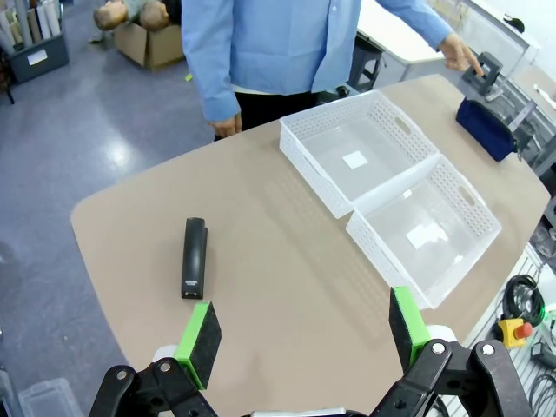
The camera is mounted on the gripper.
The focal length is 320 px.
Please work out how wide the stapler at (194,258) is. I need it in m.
0.033 m
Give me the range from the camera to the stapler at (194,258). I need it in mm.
436 mm
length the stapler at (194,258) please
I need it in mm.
121 mm
